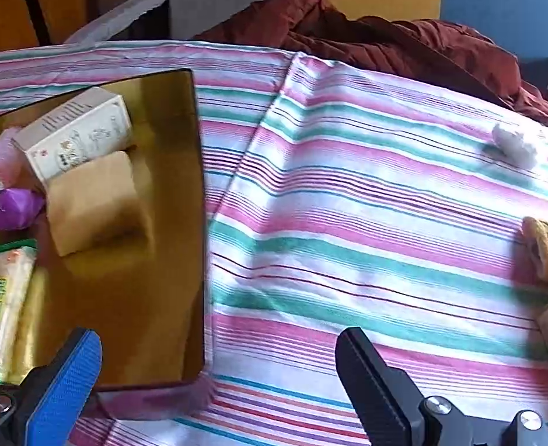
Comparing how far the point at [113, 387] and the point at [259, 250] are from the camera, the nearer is the point at [113, 387].
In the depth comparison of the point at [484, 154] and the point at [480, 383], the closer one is the point at [480, 383].
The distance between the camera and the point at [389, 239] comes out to 24.7 cm.
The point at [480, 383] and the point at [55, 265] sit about 29.8 cm from each other.
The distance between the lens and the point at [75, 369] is 8.5 cm.
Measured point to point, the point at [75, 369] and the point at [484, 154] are 38.6 cm apart.
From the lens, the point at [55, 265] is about 22.4 cm away.
